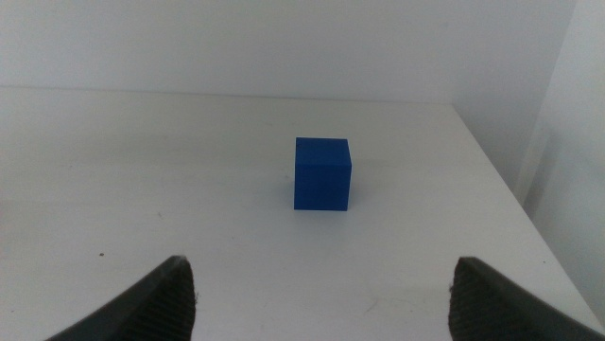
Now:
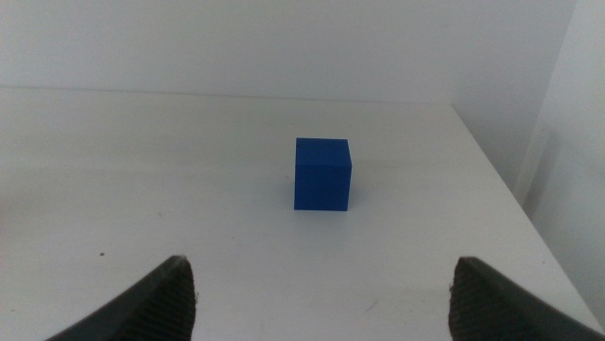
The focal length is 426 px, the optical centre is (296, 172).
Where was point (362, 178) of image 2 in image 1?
[362, 178]
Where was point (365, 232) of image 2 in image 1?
[365, 232]
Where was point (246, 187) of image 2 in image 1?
[245, 186]
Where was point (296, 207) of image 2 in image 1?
[296, 207]
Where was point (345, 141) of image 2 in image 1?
[345, 141]
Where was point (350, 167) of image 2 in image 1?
[350, 166]
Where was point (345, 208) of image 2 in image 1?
[345, 208]
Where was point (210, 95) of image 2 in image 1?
[209, 94]
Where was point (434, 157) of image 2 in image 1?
[434, 157]
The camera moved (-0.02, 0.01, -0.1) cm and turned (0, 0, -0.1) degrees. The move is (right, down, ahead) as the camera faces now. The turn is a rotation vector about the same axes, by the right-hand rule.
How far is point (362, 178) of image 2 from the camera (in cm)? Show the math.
Same point in image 1: (362, 178)
Lens distortion: small
Corrected for the turn = (362, 178) rotated by (0, 0, 0.1) degrees = (362, 178)
Disparity in x = 362 - 362 = 0 px, too small to triangulate
Depth by eye ≈ 45.4 cm
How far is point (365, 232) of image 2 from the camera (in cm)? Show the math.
Same point in image 1: (365, 232)
Lens distortion: small
Corrected for the turn = (365, 232) rotated by (0, 0, 0.1) degrees = (365, 232)
Disparity in x = 365 - 365 = 0 px, too small to triangulate
Depth by eye ≈ 37.7 cm
